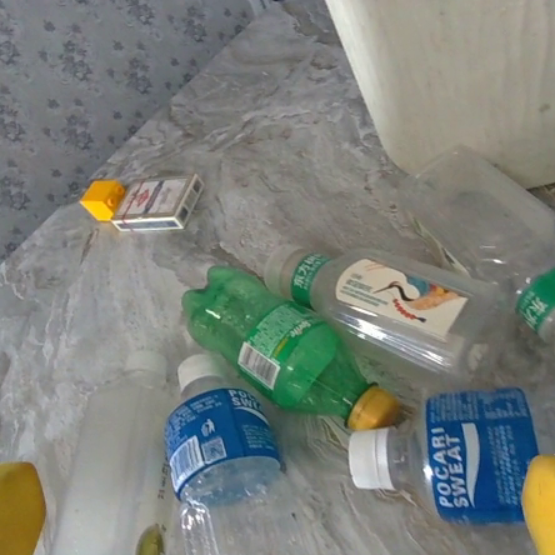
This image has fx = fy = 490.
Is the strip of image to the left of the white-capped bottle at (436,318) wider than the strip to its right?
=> Yes
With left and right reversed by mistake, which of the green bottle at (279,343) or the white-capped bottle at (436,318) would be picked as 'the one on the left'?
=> The white-capped bottle
